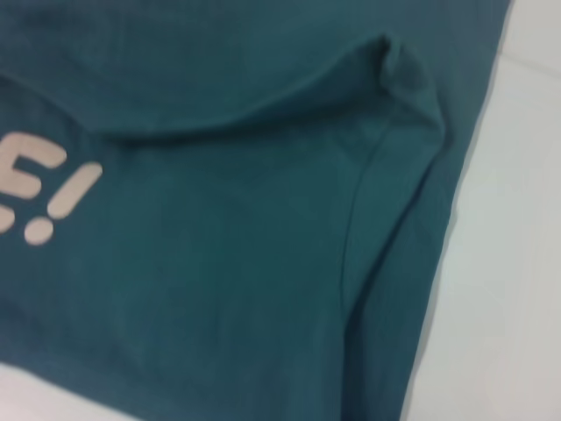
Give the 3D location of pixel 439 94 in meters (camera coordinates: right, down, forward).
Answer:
(0.089, -0.068, 0.310)

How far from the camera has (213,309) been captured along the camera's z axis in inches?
9.63

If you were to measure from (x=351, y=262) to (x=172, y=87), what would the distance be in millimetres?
140

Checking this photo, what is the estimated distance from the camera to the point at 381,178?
0.923 ft

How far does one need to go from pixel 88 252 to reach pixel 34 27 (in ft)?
0.48

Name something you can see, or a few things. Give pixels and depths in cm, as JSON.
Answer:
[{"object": "lettering", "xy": [74, 191], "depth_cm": 27.0}, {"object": "shirt", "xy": [219, 219], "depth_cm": 26.6}]

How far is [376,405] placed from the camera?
234 millimetres

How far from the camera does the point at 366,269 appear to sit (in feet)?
0.85

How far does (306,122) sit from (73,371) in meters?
0.17

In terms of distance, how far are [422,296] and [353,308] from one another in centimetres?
3.5

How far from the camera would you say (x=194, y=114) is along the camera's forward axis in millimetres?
289

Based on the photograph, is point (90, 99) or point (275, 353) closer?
point (275, 353)

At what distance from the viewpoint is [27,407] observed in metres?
0.22

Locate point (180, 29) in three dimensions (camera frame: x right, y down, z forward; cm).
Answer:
(-6.3, -10.8, 31.5)

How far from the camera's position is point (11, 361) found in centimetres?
23.1

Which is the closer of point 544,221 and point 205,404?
point 205,404

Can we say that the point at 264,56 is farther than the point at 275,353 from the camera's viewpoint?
Yes

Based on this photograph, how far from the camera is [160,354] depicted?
23.3 centimetres
